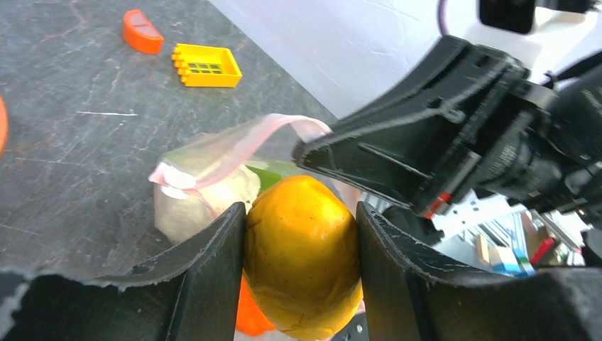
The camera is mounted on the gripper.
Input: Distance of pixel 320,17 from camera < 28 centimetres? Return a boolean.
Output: false
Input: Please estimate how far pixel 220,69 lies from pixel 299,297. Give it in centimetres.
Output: 53.4 centimetres
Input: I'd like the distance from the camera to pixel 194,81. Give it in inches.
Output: 20.1 inches
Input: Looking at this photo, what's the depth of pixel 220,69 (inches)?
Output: 22.4 inches
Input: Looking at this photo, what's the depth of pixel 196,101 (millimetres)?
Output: 509 millimetres
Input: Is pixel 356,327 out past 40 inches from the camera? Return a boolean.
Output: false
